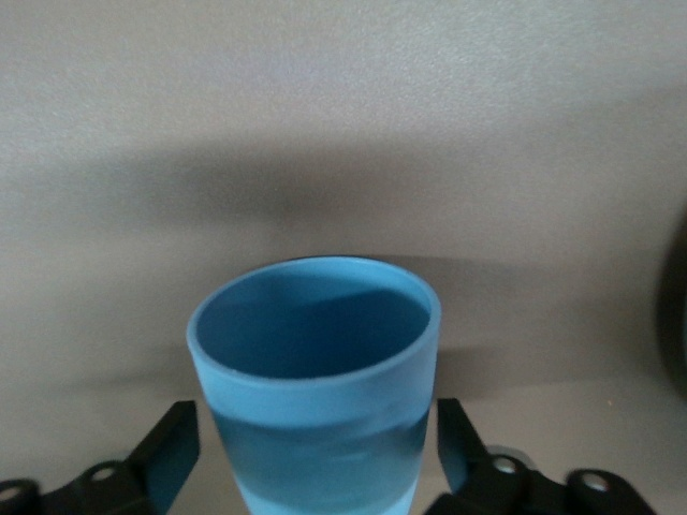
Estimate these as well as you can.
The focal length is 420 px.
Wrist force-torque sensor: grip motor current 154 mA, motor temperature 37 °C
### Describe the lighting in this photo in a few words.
Dim, with soft shadows

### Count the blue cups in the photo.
There is one blue cup.

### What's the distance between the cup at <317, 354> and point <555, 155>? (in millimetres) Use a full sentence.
The distance from the cup at <317, 354> to point <555, 155> is 120 millimeters.

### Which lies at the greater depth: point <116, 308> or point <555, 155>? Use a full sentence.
Between point <555, 155> and point <116, 308>, the one that lies farther from the camera is point <116, 308>.

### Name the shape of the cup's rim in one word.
Round

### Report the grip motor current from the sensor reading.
154 mA

